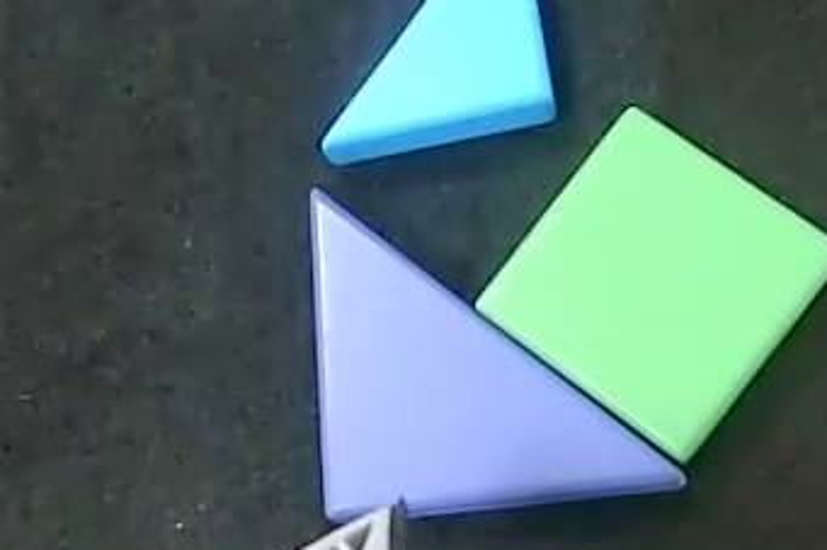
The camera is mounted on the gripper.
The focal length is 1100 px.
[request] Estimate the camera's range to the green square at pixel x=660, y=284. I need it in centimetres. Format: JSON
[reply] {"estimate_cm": 14}
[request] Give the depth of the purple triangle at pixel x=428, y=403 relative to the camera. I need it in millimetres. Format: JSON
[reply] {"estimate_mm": 142}
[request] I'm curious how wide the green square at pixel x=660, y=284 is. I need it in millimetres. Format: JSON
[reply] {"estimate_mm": 34}
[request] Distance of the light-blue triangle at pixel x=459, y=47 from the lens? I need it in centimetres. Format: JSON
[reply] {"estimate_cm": 15}
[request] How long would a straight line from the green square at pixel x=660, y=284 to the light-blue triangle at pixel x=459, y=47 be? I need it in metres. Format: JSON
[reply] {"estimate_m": 0.05}
